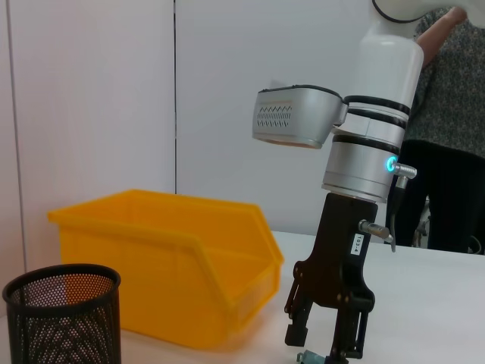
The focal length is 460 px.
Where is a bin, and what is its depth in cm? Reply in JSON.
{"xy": [198, 262], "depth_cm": 42.0}
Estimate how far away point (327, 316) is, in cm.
52.9
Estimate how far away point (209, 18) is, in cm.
84.2
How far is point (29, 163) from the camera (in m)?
0.54
